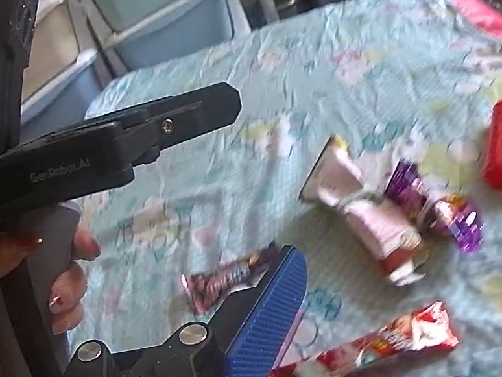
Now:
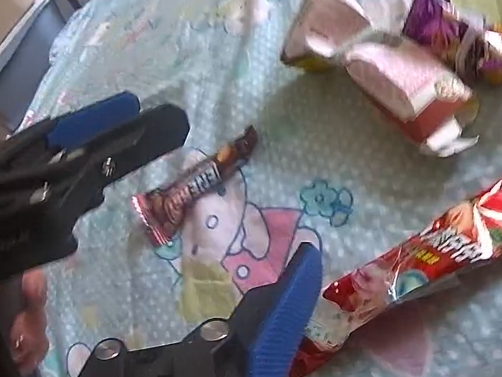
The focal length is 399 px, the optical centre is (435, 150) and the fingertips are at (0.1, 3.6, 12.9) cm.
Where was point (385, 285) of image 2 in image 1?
[354, 358]
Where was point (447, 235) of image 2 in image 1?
[394, 333]
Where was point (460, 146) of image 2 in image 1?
[412, 279]
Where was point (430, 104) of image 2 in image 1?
[396, 249]
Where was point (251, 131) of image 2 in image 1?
[274, 246]
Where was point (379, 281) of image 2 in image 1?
[350, 355]
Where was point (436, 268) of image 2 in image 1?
[384, 352]
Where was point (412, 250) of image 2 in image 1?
[372, 340]
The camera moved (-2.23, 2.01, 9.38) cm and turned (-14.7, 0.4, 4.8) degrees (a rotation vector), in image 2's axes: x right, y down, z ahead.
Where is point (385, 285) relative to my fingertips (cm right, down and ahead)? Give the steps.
Match in image 1: (354, 358)
Lens distortion: too large to triangulate
Estimated depth: about 12.8 cm
Right of the camera: about -1.7 cm
Down from the camera: about 4.5 cm
Offset = (right, down, depth) - fingertips = (-1.7, 4.5, 12.8) - (0.1, 3.6, 12.9) = (-1.8, 0.9, -0.1) cm
Between the fingers? yes
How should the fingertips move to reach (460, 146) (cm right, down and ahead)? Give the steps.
Match in image 1: (412, 279)
Lens distortion: small
Without the rotation = (412, 279) rotated by (14.7, -0.4, -4.8) degrees = (417, 174)
Parallax in x = 417 - 460 = -43 px
Pixels from centre = 417 - 435 = -18 px
Depth = (focal length * move right - pixels from centre * move ahead) / parallax = (399 * (-2.23) - (-18) * 9.38) / (-43) = (-889.77 - (-168.84)) / (-43) = -720.93 / (-43) = 16.8 cm
Right of the camera = (x - centre x) * depth / focal length = (460 - 435) * 16.8 / 399 = 1.1 cm
Down from the camera = (y - centre y) * depth / focal length = (146 - 150) * 16.8 / 399 = -0.2 cm
Offset = (right, down, depth) - fingertips = (1.1, -0.2, 16.8) - (0.1, 3.6, 12.9) = (1.0, -3.8, 3.9) cm
Between the fingers? no
